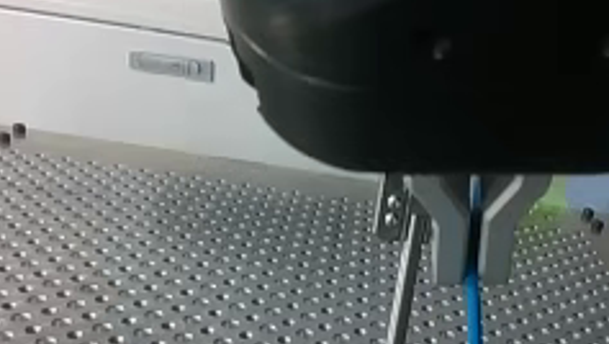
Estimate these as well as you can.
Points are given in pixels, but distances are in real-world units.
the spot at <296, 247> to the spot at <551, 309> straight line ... 17.7 centimeters
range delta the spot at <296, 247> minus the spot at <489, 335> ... 9.3 centimeters
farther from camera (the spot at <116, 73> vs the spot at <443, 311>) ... The spot at <116, 73>
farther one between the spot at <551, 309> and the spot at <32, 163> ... The spot at <32, 163>
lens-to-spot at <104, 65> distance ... 117.7 centimeters
